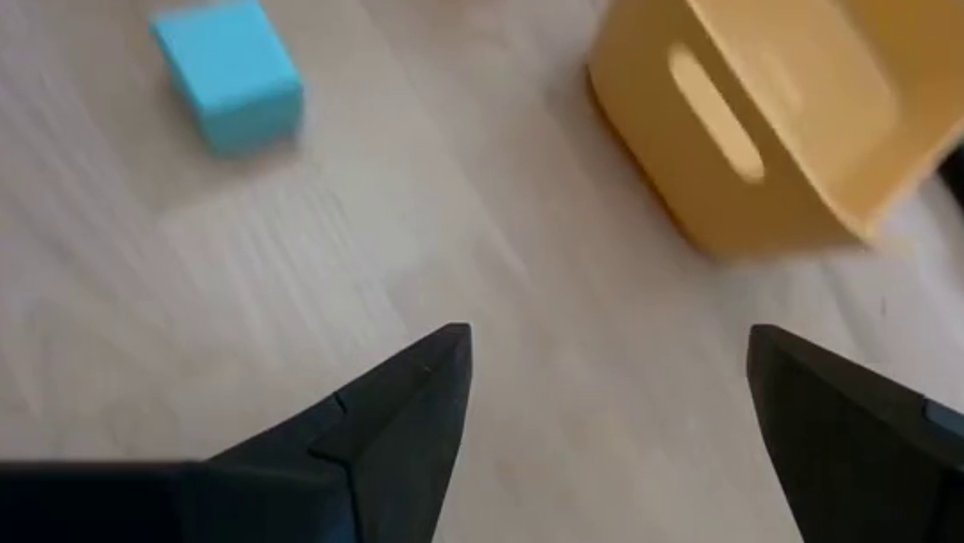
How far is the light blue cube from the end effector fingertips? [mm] 132 millimeters.
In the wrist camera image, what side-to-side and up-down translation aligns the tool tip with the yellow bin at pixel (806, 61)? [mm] Right by 121 millimeters / up by 40 millimeters.
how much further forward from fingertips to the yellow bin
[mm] 221 millimeters.
